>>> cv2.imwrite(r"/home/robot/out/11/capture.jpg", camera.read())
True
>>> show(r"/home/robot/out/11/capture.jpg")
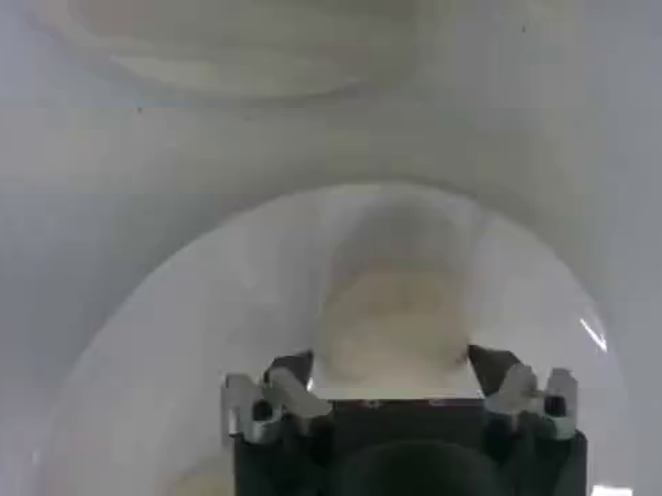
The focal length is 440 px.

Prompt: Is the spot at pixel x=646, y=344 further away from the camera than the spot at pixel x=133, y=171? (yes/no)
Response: Yes

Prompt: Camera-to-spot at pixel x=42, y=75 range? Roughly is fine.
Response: About 9 inches from the camera.

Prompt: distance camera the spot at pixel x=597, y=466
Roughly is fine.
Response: Estimated at 10 inches.

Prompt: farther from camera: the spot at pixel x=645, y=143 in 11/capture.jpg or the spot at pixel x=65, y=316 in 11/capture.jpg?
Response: The more distant is the spot at pixel x=645, y=143 in 11/capture.jpg.

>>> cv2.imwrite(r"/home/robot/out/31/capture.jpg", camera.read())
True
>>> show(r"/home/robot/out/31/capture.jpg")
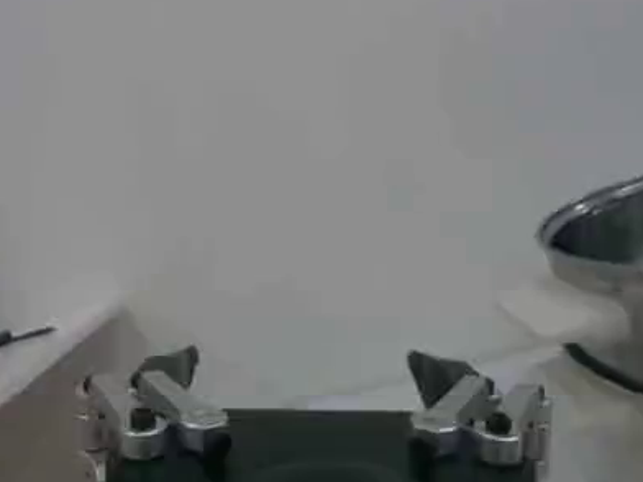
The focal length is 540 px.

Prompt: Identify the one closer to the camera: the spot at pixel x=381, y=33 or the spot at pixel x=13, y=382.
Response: The nearer one is the spot at pixel x=13, y=382.

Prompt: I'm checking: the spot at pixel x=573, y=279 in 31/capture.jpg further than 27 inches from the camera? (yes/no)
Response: No

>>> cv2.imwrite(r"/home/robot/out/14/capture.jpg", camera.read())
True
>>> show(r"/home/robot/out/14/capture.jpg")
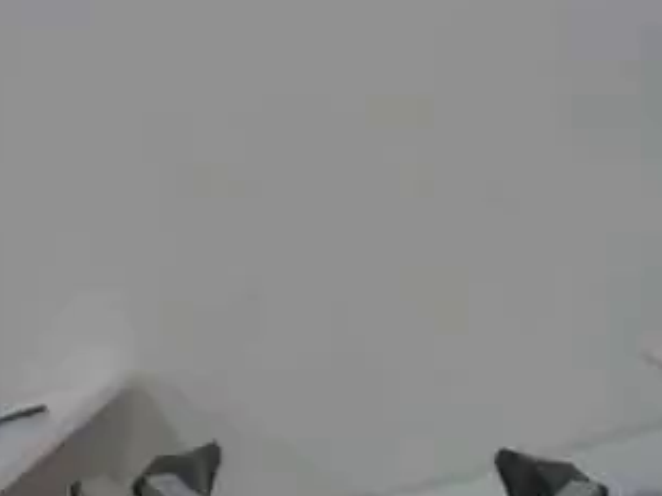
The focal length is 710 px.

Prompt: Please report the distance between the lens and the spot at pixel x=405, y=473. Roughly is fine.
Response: It's roughly 29 inches from the lens.

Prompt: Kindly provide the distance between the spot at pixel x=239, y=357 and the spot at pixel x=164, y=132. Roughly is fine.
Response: Just about 10 inches.

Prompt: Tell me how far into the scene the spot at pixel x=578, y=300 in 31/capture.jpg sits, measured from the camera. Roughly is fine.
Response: 13 inches from the camera.

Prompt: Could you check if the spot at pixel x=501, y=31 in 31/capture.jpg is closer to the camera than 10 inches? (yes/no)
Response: No

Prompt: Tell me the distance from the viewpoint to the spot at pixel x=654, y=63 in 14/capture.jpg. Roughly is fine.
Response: Depth: 25 inches.

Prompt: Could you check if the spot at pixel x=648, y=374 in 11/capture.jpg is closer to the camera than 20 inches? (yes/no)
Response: Yes

